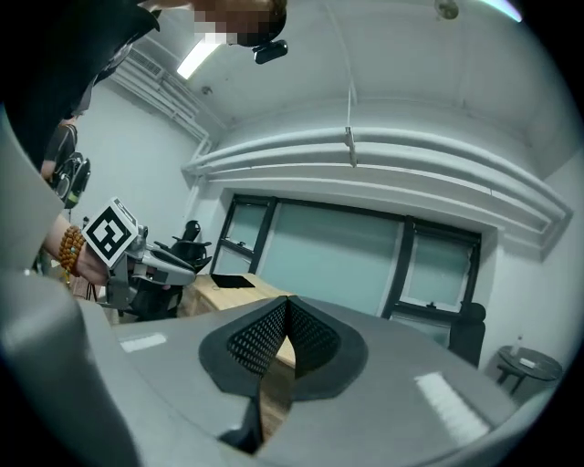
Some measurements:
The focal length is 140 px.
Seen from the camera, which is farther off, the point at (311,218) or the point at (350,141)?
The point at (311,218)
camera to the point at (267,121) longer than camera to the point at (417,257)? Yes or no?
Yes
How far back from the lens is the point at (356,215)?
~1.43 meters
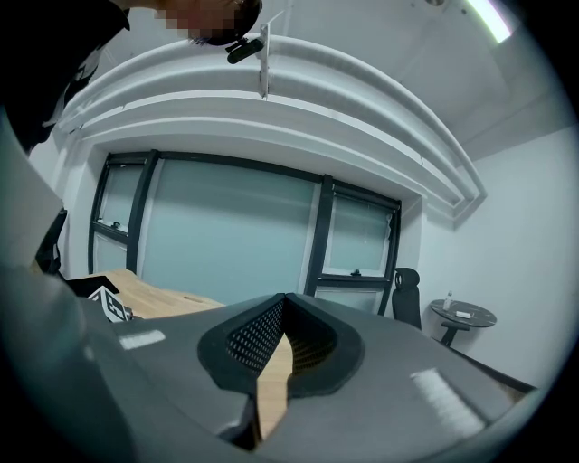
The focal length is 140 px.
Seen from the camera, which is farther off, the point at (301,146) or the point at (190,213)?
The point at (190,213)
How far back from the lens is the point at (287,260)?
~1.09 meters
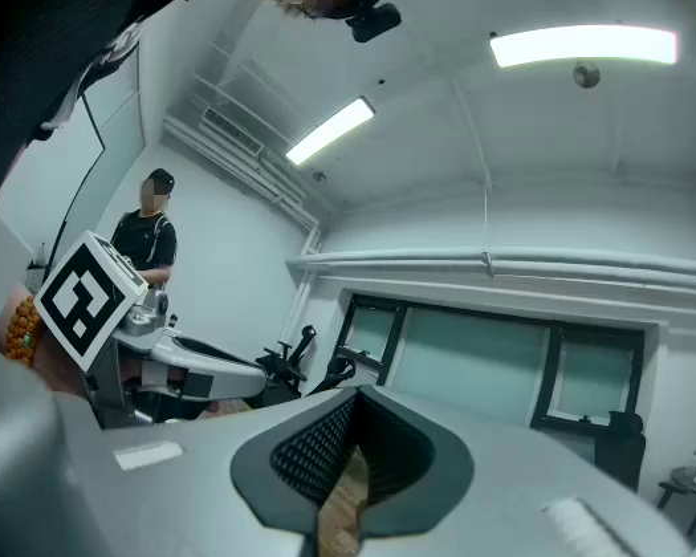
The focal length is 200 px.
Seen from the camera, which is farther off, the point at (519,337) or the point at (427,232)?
The point at (427,232)
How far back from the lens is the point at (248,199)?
~2.81 meters
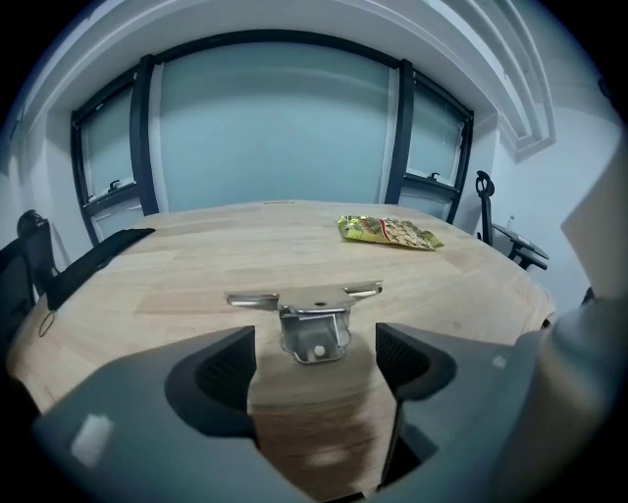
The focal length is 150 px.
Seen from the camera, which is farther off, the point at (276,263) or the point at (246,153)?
The point at (246,153)
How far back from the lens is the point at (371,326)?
~0.12 meters
